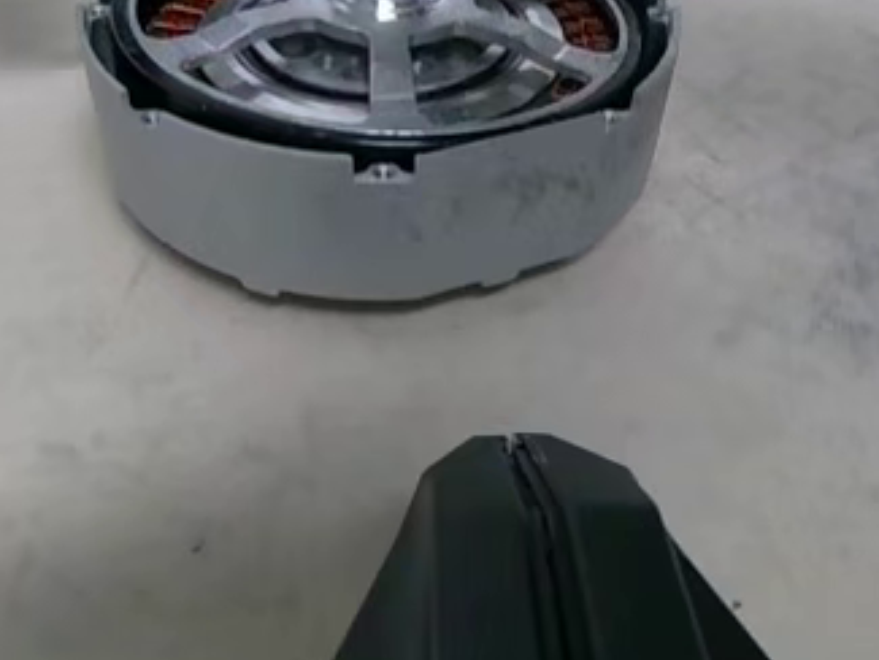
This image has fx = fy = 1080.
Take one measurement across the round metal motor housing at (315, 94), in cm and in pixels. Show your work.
Physical size ≈ 8.6 cm
Edge pixels: (93, 94), (666, 94)
Size in the image = 666 - 93 = 573 px
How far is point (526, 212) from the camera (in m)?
0.153
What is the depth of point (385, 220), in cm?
14.6
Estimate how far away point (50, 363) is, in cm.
15.2
